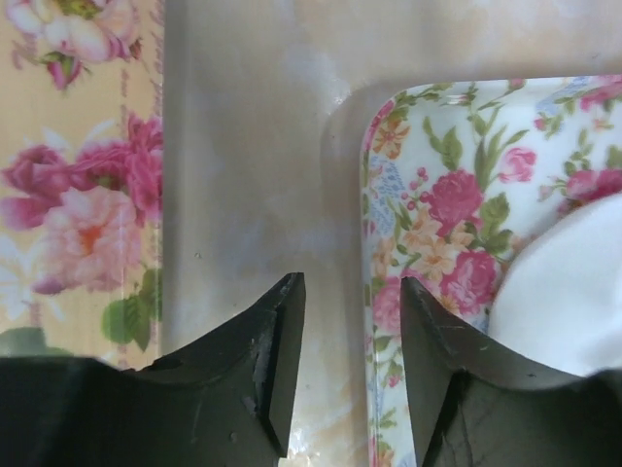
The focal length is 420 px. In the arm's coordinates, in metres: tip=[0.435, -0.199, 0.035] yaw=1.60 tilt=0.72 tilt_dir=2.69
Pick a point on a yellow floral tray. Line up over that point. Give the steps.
Yellow floral tray: at (49, 141)
Where the gripper would land: (335, 275)
Offset right in the picture ≈ -0.085 m
Offset up in the picture ≈ 0.051 m
Picture right, in the arm's axes = (cos(yaw), sin(yaw)) = (cos(1.60), sin(1.60)) = (-0.029, 1.000)
Picture up, in the arm's axes = (-sin(yaw), cos(yaw)) = (-1.000, -0.029)
Move = offset right · picture right + offset up · picture up = -0.085 · (-0.029, 1.000) + 0.051 · (-1.000, -0.029) = (-0.049, -0.086) m
New position = tip + move = (0.435, -0.199) + (-0.049, -0.086) = (0.386, -0.285) m
Length of the move = √((-0.049)² + (-0.086)²) = 0.099 m
Lined up before moving (within 0.02 m)? 0.099 ≥ 0.02, so no
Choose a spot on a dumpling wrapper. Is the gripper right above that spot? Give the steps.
Dumpling wrapper: at (564, 308)
Where the gripper would land: (335, 275)
Offset right in the picture ≈ 0.120 m
Offset up in the picture ≈ -0.032 m
Picture right, in the arm's axes = (cos(yaw), sin(yaw)) = (cos(1.60), sin(1.60)) = (-0.029, 1.000)
Picture up, in the arm's axes = (-sin(yaw), cos(yaw)) = (-1.000, -0.029)
Move = offset right · picture right + offset up · picture up = 0.120 · (-0.029, 1.000) + (-0.032) · (-1.000, -0.029) = (0.029, 0.121) m
New position = tip + move = (0.435, -0.199) + (0.029, 0.121) = (0.464, -0.078) m
Length of the move = √(0.029² + 0.121²) = 0.124 m
Lined up (within 0.02 m)? 0.124 ≥ 0.02, so no
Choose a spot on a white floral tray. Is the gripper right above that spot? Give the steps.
White floral tray: at (492, 155)
Where the gripper would land: (335, 275)
Offset right in the picture ≈ 0.068 m
Offset up in the picture ≈ 0.045 m
Picture right, in the arm's axes = (cos(yaw), sin(yaw)) = (cos(1.60), sin(1.60)) = (-0.029, 1.000)
Picture up, in the arm's axes = (-sin(yaw), cos(yaw)) = (-1.000, -0.029)
Move = offset right · picture right + offset up · picture up = 0.068 · (-0.029, 1.000) + 0.045 · (-1.000, -0.029) = (-0.047, 0.067) m
New position = tip + move = (0.435, -0.199) + (-0.047, 0.067) = (0.388, -0.132) m
Length of the move = √((-0.047)² + 0.067²) = 0.082 m
Lined up (within 0.02 m)? 0.082 ≥ 0.02, so no
